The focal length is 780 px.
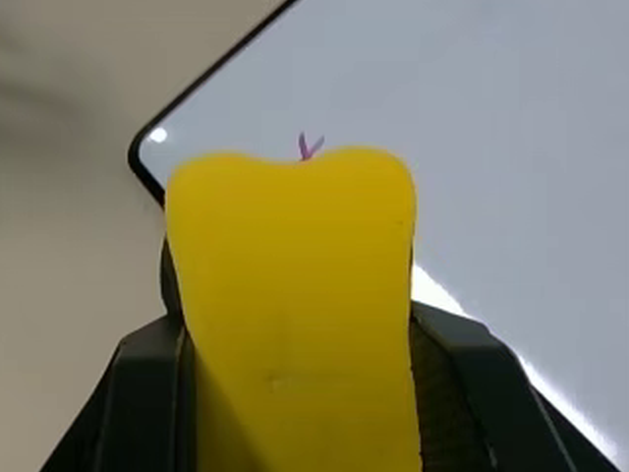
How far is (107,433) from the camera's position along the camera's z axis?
0.067m

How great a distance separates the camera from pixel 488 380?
76 millimetres

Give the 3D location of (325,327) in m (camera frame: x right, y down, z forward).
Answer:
(0.001, 0.010, 0.087)

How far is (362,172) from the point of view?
0.098 meters

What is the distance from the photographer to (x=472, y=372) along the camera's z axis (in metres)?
0.077

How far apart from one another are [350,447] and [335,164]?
0.114 ft

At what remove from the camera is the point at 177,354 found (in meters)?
0.078

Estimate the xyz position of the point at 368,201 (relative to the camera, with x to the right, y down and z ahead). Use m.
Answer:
(0.006, -0.004, 0.096)

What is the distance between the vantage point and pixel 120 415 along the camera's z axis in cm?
6.9

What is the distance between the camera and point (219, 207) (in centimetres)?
9.2

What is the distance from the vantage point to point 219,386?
0.270 ft

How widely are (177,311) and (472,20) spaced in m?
0.197

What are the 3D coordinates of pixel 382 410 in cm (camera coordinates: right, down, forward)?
(0.7, 1.9, 8.5)

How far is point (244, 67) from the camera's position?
273mm
